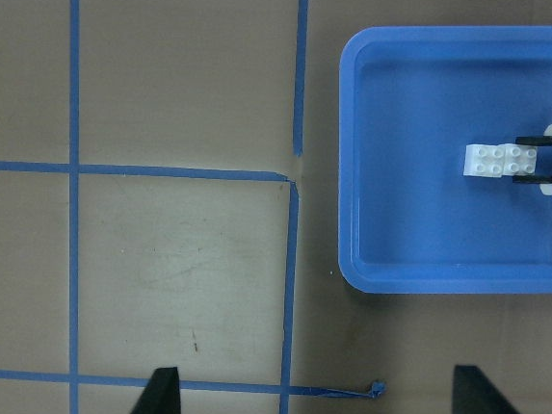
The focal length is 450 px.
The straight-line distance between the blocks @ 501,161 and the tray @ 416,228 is 108 mm.
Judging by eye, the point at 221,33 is 470 mm from the camera.
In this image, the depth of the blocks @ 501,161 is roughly 450 mm.
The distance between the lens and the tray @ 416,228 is 480 mm.
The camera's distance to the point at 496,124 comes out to 467 mm.
